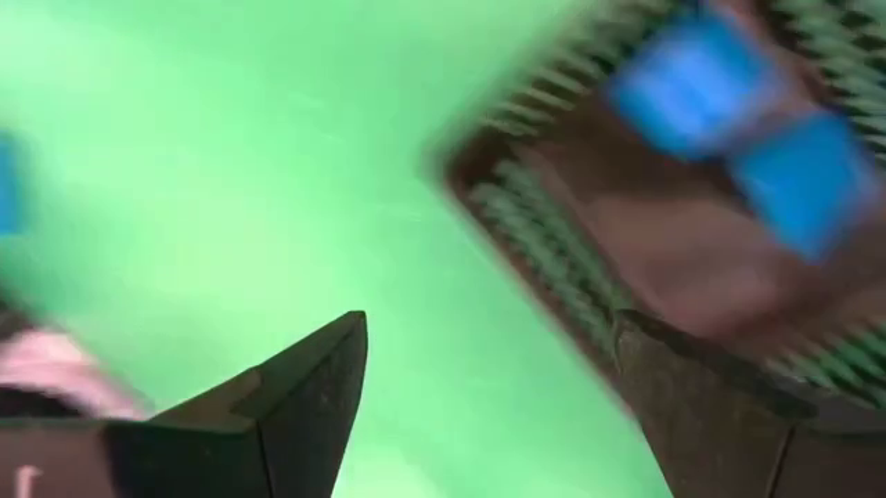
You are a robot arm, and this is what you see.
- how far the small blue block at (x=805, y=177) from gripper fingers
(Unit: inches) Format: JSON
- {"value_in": 4.0}
